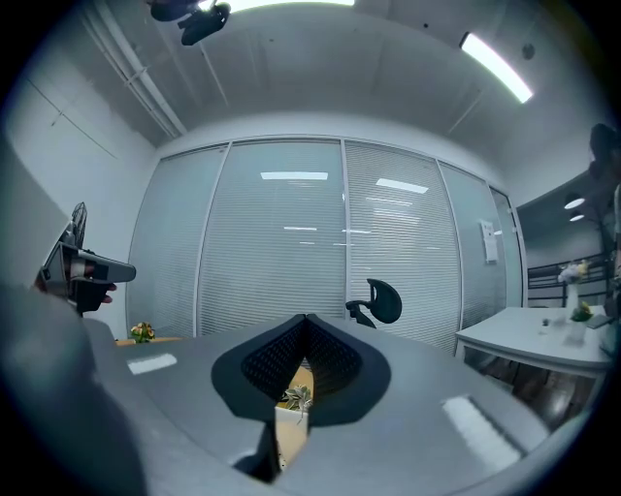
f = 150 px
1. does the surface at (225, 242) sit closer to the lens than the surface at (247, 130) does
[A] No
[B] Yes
[B]
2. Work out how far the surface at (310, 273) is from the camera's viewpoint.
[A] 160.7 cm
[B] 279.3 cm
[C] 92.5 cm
[C]
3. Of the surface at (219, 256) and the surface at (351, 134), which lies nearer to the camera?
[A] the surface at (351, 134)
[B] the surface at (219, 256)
[B]
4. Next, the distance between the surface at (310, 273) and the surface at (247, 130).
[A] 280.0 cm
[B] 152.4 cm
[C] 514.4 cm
[B]
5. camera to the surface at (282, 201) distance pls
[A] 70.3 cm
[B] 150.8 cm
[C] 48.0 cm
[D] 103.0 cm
[D]
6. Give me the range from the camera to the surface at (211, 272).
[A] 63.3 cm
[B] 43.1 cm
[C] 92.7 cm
[C]
